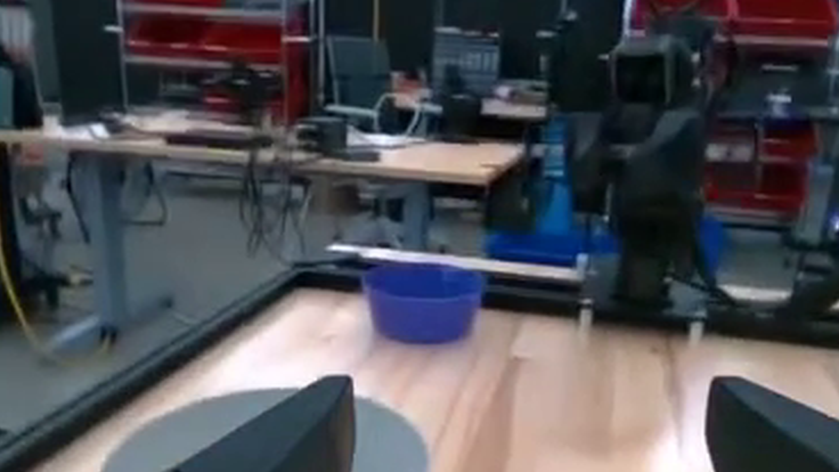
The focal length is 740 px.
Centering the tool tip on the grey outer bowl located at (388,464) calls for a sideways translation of 5.7 centimetres to the left.
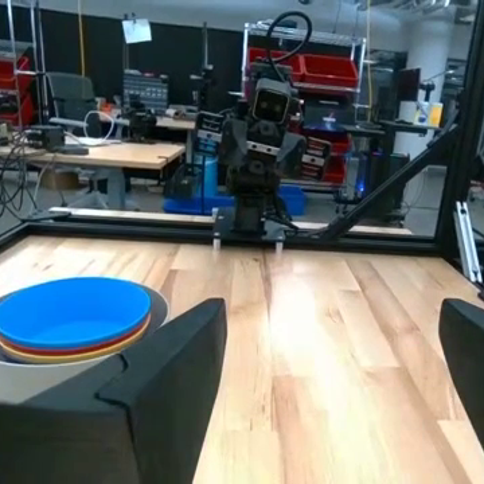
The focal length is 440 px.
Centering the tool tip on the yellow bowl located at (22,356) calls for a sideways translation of 21.5 centimetres to the left.
